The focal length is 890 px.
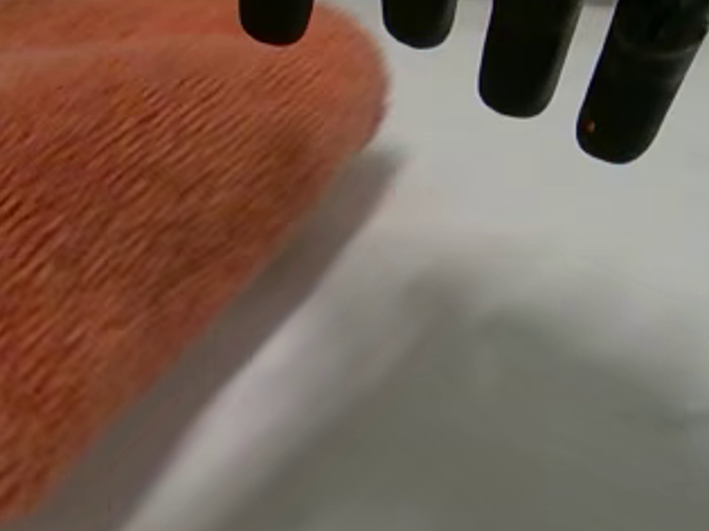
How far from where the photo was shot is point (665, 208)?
0.283 metres

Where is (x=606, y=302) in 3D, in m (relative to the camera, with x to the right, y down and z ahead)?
(0.060, 0.009, 0.222)

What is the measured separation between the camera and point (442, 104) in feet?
1.254

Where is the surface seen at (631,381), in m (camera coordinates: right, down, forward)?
(0.056, 0.024, 0.189)

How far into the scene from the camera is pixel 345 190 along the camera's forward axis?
11.17 inches

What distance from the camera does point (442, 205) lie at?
0.903 ft

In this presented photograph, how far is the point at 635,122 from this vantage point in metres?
0.144

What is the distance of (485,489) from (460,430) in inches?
0.68

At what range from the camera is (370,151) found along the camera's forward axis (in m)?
0.321

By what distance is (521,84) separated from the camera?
0.502 feet

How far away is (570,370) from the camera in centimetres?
19.2

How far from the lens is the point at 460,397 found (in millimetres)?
180

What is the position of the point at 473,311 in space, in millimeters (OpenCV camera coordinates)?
(27, 11, 214)
